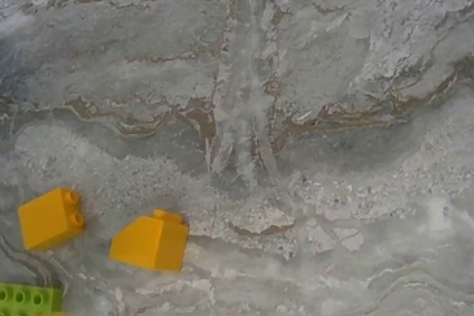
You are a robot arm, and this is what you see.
What's the distance to the green brick near (8, 303) from the camera position? Reply in plain English. The camera is 13.7in from the green brick near (8, 303).
What's the distance to the orange square brick near (51, 219) from the camera position? Reply in plain English. The camera is 13.3in from the orange square brick near (51, 219).
Looking at the orange square brick near (51, 219), how wide is it? Reply in plain English. Maybe 1.7in.
